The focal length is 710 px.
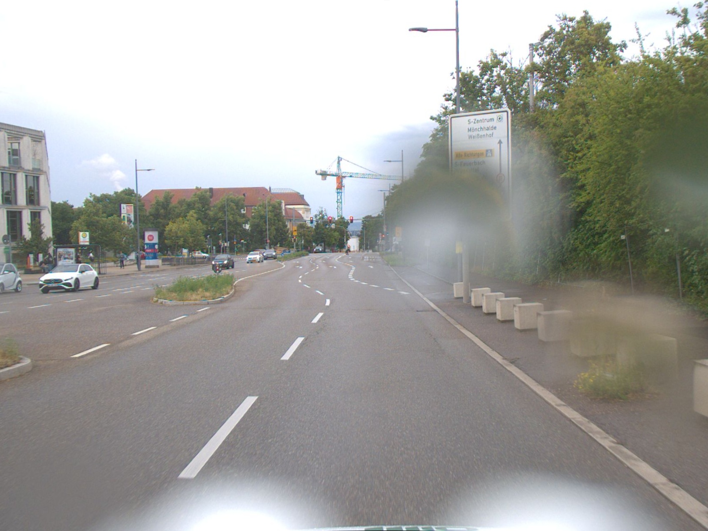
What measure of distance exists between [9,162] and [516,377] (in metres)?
82.2

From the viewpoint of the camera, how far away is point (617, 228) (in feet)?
65.1

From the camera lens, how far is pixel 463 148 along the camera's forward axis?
21599mm

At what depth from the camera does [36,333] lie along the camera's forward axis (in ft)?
47.5

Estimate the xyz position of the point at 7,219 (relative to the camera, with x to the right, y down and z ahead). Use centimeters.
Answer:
(-3769, -475, 7949)

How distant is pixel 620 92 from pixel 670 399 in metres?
13.5

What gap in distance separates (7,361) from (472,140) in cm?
1512

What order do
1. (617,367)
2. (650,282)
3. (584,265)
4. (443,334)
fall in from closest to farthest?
(617,367)
(443,334)
(650,282)
(584,265)

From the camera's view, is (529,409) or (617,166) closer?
(529,409)

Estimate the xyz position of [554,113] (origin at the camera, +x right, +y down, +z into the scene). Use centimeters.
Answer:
(766, -555, 2702)

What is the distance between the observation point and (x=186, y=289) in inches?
986

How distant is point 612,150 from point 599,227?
153 inches

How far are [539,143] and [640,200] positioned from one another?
288 inches

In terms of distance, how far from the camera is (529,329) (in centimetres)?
1345

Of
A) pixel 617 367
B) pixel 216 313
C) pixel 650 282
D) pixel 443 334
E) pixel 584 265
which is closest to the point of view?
pixel 617 367

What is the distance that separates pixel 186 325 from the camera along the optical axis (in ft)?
51.5

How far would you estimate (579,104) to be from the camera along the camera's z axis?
72.0 feet

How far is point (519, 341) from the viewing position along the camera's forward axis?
12008mm

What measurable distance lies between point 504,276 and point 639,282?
1439cm

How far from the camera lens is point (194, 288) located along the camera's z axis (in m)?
27.1

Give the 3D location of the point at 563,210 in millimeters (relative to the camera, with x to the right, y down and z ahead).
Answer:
(6881, -1726, 23267)

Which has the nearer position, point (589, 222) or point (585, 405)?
point (585, 405)

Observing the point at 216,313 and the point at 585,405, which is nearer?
the point at 585,405
